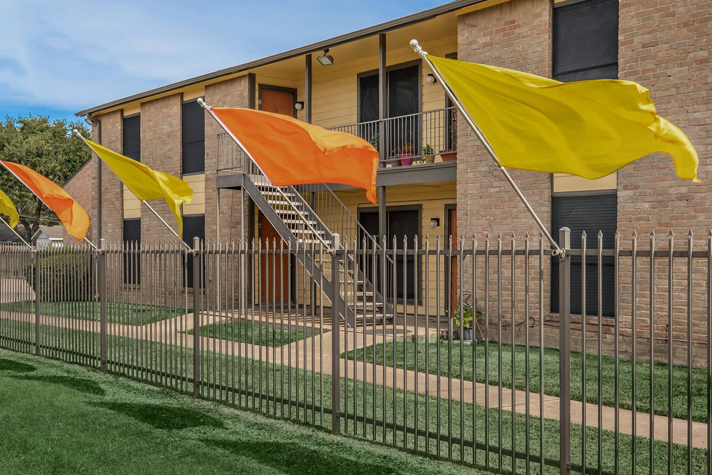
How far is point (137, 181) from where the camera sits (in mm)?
9244

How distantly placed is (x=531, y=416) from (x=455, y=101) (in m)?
3.66

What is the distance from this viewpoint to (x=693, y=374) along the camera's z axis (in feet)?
33.1

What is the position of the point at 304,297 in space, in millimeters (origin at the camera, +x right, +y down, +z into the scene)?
(-524, 612, 7390)

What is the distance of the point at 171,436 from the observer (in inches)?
277

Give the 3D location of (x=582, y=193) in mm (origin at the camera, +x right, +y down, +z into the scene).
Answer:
(3924, -757, 12430)

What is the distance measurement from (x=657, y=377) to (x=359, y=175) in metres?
4.99

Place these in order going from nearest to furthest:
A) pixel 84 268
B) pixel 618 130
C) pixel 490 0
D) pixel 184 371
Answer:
1. pixel 618 130
2. pixel 184 371
3. pixel 84 268
4. pixel 490 0

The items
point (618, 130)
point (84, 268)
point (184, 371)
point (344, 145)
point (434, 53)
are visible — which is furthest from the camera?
point (434, 53)

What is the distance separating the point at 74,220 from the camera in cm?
1197

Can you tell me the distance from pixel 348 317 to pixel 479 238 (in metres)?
3.03

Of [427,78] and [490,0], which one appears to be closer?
[490,0]

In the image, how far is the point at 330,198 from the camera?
1853cm

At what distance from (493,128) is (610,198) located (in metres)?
7.64

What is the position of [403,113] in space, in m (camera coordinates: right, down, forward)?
(1.14, -2.98, 17.28)

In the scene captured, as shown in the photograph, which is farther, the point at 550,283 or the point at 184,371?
the point at 550,283

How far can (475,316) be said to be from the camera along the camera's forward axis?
611 cm

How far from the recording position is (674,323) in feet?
35.6

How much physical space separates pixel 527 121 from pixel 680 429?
397cm

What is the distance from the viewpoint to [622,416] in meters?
7.72

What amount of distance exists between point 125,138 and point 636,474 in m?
20.9

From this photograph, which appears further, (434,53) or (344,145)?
(434,53)

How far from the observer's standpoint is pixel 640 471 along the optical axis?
235 inches
